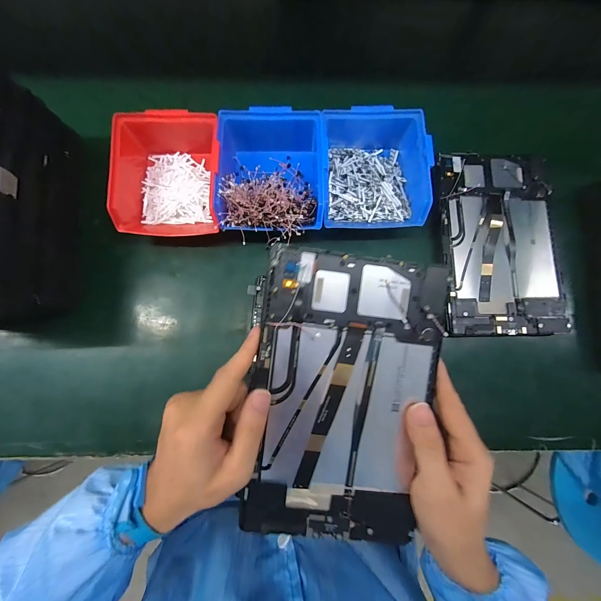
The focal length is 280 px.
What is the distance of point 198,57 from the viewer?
0.418m

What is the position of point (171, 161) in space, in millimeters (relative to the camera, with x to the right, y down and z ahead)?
(-169, -182, 368)

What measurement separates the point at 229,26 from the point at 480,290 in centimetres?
52.5

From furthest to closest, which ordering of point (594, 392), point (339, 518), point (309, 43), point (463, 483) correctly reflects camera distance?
point (309, 43) > point (594, 392) > point (339, 518) > point (463, 483)

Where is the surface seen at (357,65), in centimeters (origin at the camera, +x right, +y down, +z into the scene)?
(12.7, -52.3, 62.5)

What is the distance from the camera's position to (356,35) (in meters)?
0.594

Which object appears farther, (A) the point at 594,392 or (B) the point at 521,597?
(A) the point at 594,392

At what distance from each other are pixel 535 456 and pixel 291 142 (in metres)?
1.261

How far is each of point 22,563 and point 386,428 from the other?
0.307m

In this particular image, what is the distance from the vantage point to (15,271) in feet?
0.929

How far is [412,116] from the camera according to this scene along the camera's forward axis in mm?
329

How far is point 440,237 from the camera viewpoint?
35.9 cm

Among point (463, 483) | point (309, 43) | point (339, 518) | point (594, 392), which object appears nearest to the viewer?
point (463, 483)

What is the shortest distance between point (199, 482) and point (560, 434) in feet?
1.344

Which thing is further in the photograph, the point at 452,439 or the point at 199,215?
the point at 199,215

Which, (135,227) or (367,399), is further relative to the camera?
(135,227)

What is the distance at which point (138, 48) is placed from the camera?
386 mm

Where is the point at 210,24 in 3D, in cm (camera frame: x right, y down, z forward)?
(-13.1, -40.2, 40.8)

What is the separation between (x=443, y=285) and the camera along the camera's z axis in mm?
231

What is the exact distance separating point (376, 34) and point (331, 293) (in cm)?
67.4

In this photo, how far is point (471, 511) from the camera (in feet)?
0.688

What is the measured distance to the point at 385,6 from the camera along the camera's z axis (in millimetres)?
559

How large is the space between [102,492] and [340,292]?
0.269 meters
